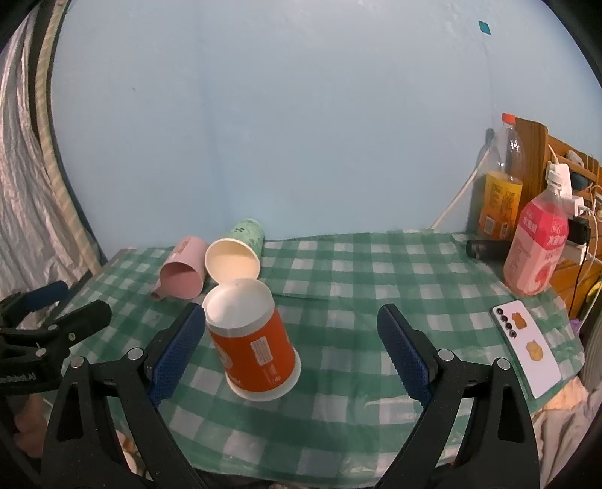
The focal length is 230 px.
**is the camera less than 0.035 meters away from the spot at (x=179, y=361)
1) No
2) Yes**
1

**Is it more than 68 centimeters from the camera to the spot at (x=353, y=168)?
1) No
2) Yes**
1

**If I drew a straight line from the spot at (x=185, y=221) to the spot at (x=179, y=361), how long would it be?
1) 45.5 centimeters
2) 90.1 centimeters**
1

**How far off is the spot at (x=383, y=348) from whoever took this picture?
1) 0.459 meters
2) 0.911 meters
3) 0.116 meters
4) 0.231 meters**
4

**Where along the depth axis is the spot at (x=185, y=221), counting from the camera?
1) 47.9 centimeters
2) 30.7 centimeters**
1

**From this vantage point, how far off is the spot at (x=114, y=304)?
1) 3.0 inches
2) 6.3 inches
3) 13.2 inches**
3

